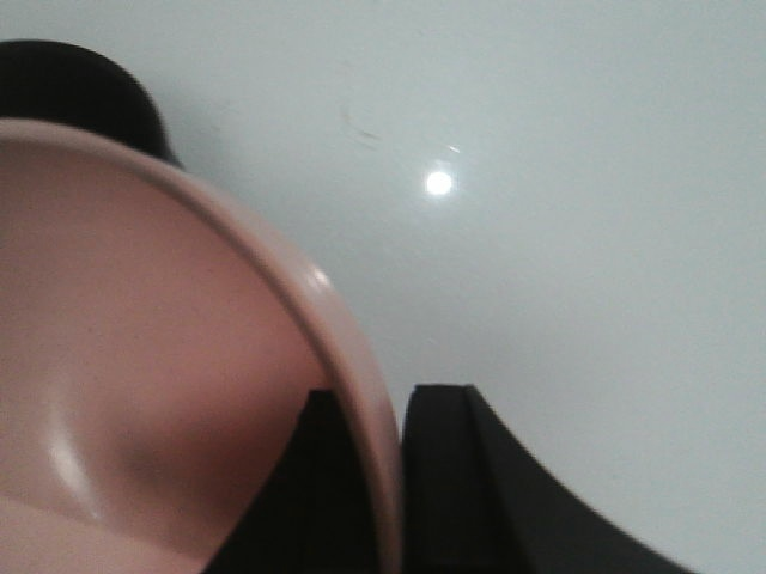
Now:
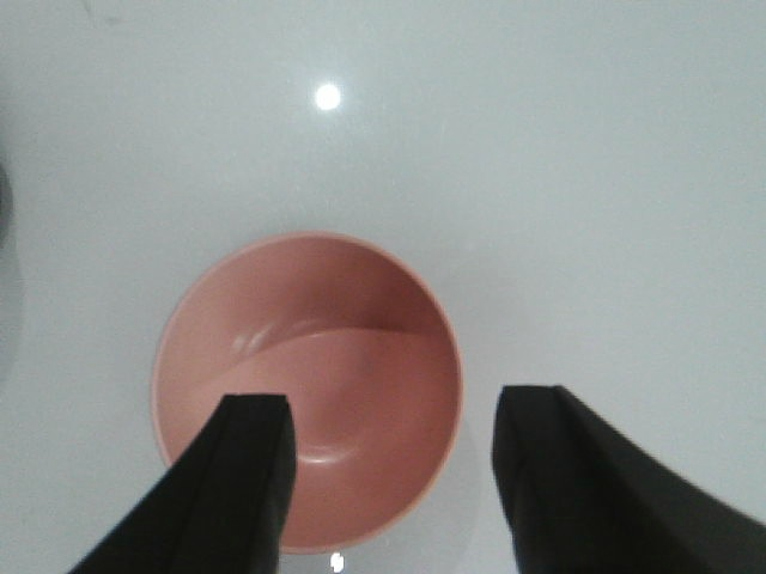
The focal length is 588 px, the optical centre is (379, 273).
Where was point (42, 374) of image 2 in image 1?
hidden
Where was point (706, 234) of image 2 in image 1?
out of view
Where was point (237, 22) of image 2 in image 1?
[491, 139]
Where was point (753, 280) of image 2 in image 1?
out of view
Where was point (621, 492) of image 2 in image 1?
on the gripper
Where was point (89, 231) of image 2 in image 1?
hidden
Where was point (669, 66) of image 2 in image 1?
out of view
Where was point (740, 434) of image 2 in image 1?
out of view
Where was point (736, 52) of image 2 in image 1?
out of view
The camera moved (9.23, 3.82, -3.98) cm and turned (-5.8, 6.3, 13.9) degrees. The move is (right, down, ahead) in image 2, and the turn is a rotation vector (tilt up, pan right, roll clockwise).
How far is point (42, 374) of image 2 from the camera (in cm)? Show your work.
In image 1: hidden, so can't triangulate
Depth: about 32.3 cm
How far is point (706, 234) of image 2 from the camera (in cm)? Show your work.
In image 1: out of view, so can't triangulate
Depth: about 32.8 cm
